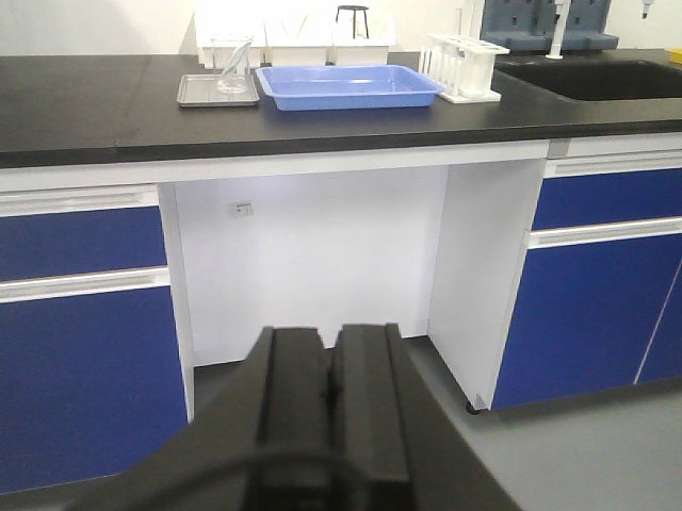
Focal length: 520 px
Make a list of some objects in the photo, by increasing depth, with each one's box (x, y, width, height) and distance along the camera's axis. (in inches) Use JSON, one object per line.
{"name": "blue cabinet", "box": [0, 286, 186, 207], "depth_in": 36.2}
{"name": "white plastic rack", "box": [418, 34, 91, 69], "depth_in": 39.4}
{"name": "clear plastic tray", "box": [177, 75, 82, 33], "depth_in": 39.9}
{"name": "blue plastic tray", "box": [256, 65, 186, 46], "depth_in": 43.9}
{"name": "blue cabinet", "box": [492, 235, 190, 173], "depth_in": 44.7}
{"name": "white plastic bin", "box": [329, 9, 67, 56], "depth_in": 49.5}
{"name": "blue cabinet", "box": [638, 260, 44, 122], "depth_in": 50.0}
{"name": "white plastic bin", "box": [264, 12, 68, 54], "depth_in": 50.6}
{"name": "white plastic bin", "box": [194, 0, 72, 69], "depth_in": 53.6}
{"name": "black sink", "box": [496, 60, 186, 41], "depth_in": 56.6}
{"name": "white faucet", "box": [546, 0, 25, 60], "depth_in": 57.0}

